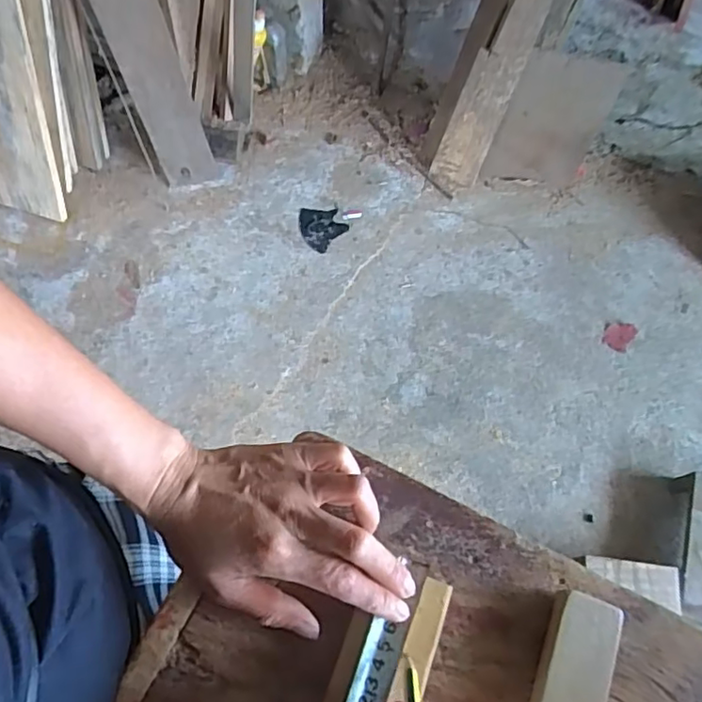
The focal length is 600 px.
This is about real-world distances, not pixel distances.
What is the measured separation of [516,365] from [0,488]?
3.854 feet

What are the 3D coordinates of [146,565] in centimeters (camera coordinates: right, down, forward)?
(-15.1, 15.8, 44.4)

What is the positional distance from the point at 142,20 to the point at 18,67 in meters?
0.249

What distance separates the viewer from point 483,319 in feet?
4.556

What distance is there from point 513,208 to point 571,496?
70.3 centimetres

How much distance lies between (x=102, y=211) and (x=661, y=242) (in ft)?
4.457

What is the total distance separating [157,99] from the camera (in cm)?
130.0

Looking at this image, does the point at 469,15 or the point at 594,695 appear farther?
the point at 469,15

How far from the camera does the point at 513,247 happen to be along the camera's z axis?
57.20 inches

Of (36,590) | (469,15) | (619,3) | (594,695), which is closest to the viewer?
(36,590)

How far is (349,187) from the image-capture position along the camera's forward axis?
1472mm

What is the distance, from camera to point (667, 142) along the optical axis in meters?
1.506

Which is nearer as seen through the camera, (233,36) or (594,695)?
(594,695)

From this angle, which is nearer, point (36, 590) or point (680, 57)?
point (36, 590)

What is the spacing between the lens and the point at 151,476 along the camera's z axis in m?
0.349

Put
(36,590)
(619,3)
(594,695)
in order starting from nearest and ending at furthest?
1. (36,590)
2. (594,695)
3. (619,3)

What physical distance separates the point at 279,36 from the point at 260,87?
0.142m

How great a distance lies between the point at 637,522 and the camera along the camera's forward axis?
1.220 m

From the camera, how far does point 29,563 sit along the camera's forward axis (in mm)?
309

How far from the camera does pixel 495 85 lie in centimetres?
128.5

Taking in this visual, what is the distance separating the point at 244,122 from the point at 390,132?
1.213 ft

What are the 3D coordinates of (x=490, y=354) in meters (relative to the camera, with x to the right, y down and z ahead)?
(0.316, 0.007, 1.361)

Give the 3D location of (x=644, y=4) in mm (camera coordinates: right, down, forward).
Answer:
(629, -745, 1292)
